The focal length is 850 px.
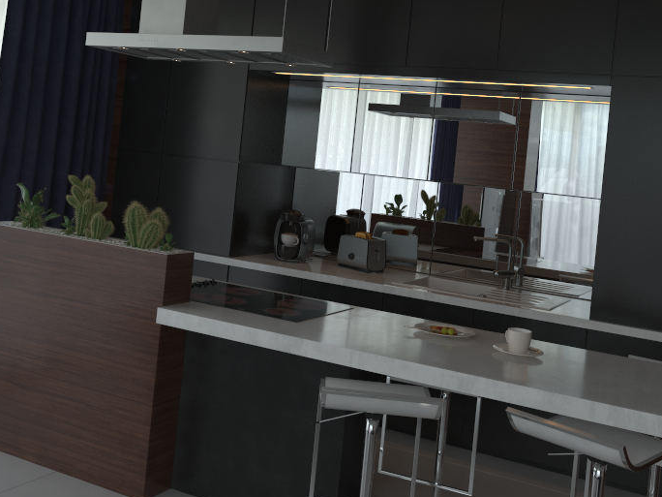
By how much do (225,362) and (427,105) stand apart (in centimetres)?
219

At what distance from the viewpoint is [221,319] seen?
3.24 metres

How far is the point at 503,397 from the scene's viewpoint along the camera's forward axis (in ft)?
8.97

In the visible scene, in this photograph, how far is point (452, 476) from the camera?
4088 mm

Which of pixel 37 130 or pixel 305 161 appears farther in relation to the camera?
pixel 305 161

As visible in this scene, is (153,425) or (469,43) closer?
(153,425)

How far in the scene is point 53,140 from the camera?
16.2ft

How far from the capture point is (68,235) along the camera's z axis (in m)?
3.61

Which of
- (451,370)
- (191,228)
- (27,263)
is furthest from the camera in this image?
(191,228)

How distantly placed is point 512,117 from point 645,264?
1.16 m

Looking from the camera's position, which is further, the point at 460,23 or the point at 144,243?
the point at 460,23

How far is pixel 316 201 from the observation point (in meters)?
5.52

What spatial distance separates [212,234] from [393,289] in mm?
1201

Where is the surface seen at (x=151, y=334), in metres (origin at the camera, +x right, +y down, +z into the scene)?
(-0.70, 0.33, 3.40)

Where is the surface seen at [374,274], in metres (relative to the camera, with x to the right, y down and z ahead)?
(0.25, 0.15, 4.94)

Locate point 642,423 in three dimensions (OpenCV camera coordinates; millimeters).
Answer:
(897, 500, 2553)

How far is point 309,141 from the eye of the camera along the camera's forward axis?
17.4ft

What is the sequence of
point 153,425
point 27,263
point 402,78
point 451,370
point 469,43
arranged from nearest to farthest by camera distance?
point 451,370, point 153,425, point 27,263, point 469,43, point 402,78

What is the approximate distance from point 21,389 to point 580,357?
2.30 m

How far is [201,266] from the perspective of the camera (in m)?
5.13

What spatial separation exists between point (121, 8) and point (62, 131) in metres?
0.91

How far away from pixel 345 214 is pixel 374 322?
200cm

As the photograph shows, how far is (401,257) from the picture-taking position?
5271 millimetres
